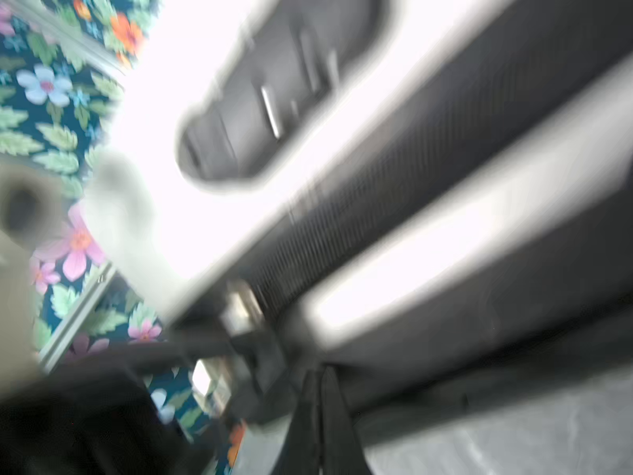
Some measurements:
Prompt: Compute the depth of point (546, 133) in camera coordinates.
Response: 70 mm

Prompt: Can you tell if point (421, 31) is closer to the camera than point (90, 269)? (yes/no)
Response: Yes

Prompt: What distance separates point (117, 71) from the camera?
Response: 671 mm

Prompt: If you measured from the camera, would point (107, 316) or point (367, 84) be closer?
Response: Point (367, 84)

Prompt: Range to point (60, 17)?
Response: 588 mm

